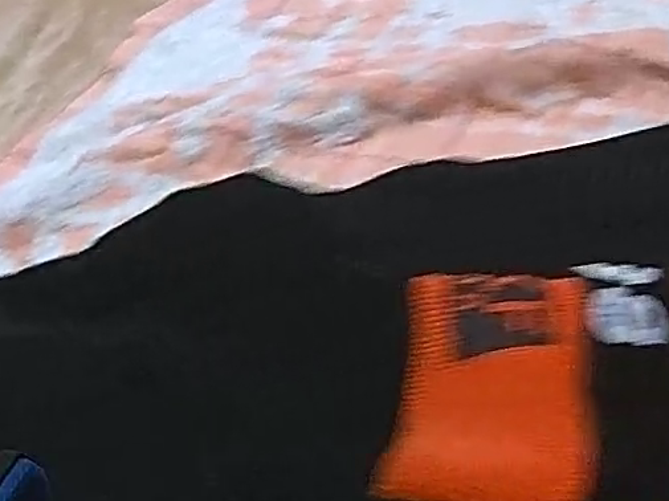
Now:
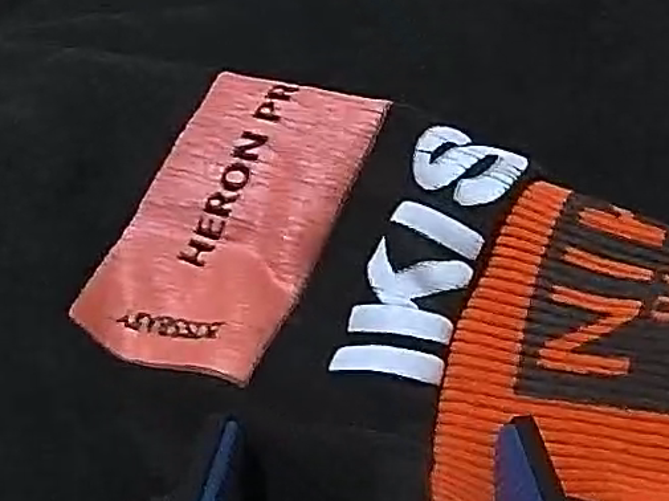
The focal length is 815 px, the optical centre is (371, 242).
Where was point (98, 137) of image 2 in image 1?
out of view
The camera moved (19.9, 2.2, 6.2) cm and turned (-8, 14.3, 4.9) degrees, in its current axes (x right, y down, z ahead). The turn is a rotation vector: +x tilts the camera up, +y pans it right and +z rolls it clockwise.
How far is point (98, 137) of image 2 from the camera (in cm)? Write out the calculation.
Match in image 1: out of view, so can't triangulate
Depth ≈ 17.1 cm
